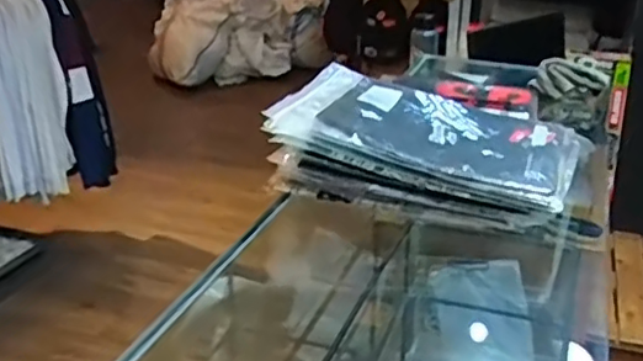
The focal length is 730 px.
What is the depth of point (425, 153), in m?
0.892
